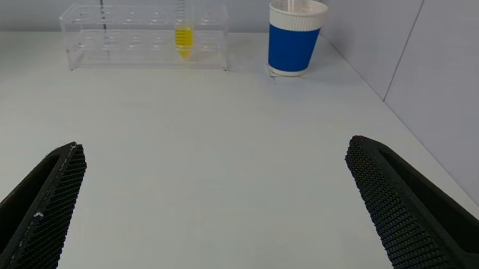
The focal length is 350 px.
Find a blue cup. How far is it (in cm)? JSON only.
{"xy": [294, 25], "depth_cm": 45.3}
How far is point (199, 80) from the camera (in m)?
0.489
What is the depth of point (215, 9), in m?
0.645
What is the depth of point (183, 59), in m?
0.520
